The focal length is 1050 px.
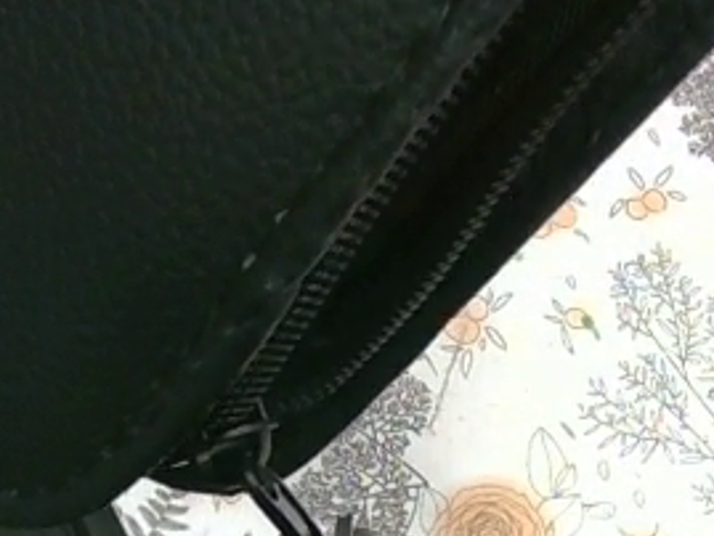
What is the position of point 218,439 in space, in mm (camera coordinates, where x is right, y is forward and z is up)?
(-15, 115, -19)

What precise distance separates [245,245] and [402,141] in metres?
0.016

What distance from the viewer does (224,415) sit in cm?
11.5

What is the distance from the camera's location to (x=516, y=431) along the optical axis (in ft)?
1.196

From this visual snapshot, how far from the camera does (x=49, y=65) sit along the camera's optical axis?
0.306 ft

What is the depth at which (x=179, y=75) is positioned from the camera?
0.291 feet

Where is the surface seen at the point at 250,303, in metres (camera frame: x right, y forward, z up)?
(-0.009, 0.091, -0.003)

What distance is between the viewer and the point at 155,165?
91mm

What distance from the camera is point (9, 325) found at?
100 mm

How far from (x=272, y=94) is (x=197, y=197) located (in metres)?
0.011

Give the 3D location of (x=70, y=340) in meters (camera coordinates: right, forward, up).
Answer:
(-0.027, 0.098, -0.007)

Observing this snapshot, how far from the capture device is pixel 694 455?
14.25 inches

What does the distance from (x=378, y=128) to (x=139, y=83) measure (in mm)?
21

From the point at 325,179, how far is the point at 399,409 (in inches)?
11.27

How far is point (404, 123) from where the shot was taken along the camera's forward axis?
8.4 centimetres

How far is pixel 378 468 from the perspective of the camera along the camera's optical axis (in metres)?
0.358

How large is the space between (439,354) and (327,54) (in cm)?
29.7

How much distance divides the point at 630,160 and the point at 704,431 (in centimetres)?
11.0
